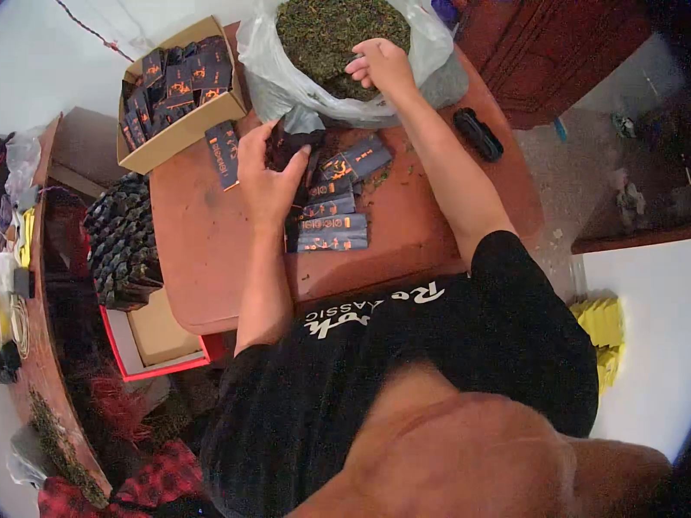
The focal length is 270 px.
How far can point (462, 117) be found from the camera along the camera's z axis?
429 mm

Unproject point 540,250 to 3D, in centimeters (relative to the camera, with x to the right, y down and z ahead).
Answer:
(121.4, -4.8, 131.5)

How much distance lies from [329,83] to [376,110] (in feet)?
0.296

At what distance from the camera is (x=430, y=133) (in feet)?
1.023

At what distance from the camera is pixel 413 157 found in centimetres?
42.1

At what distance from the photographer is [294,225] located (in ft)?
1.364

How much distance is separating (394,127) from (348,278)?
0.882 ft

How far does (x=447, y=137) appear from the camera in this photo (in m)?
0.307

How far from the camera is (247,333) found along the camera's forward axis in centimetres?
36.8

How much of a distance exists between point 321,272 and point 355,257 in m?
0.059

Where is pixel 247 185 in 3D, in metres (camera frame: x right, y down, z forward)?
(-0.125, -0.095, 0.317)

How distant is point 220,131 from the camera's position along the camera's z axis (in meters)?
0.412

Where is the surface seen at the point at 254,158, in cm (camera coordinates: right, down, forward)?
(-11.2, -12.7, 30.2)

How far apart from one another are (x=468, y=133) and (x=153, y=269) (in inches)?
28.99

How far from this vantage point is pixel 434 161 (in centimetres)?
33.4

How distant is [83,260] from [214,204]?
53.4 cm

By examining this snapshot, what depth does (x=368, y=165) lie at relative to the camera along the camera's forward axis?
40.0cm
